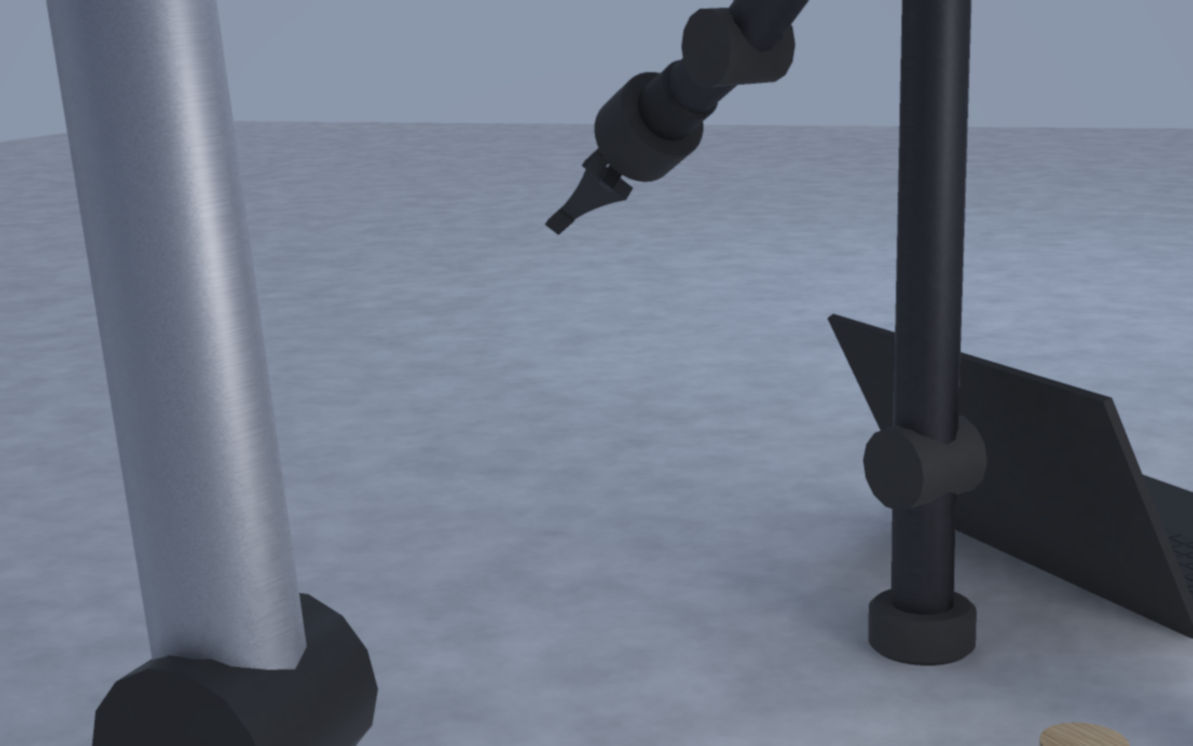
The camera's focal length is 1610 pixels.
[request] Determine whether the laptop at column 1055, row 481 is positioned farther from the camera than the spot at pixel column 858, row 737.
[reply] yes
[request] Determine whether the spot at pixel column 1143, row 370 is positioned farther from the camera than the spot at pixel column 1001, row 520.
[reply] yes
[request] Determine whether the spot at pixel column 952, row 488 is positioned farther from the camera than the spot at pixel column 617, row 159.
[reply] no
[request] What distance separates the spot at pixel column 1135, row 587 from the camera?
[reply] about 1.25 metres
[request] Depth reading at the spot at pixel column 943, row 479?
[reply] about 1.16 metres
[request] I need the actual distance from the laptop at column 1055, row 481 to the spot at pixel column 1143, row 370, not the on-screen one.
[reply] about 0.85 metres
[request] Work out how far the spot at pixel column 617, row 159 is from the spot at pixel column 858, row 737.
[reply] about 0.55 metres
